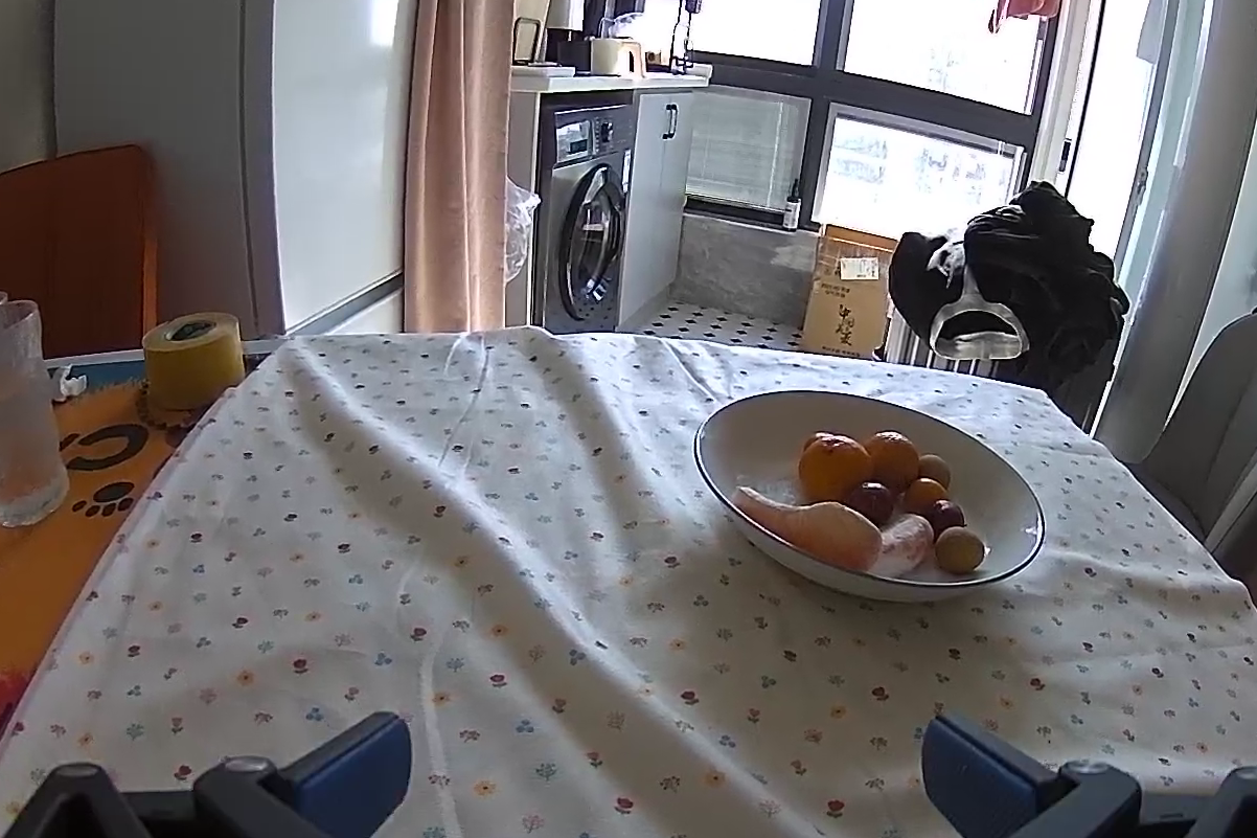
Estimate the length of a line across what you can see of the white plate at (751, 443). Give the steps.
Real span ≈ 20.2 cm
Edges: (695, 444), (1037, 551)
Span in the image = √((1037 − 695)² + (551 − 444)²) = 358 px
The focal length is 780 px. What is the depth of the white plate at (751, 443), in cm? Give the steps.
Distance = focal length × real span / span in the image = 780 × 20.2 / 358 = 44.0 cm
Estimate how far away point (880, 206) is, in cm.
273.9
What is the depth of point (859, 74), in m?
2.454
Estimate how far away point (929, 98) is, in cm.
241.8
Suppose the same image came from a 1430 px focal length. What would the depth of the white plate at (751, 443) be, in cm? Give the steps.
Distance = focal length × real span / span in the image = 1430 × 20.2 / 358 = 80.7 cm
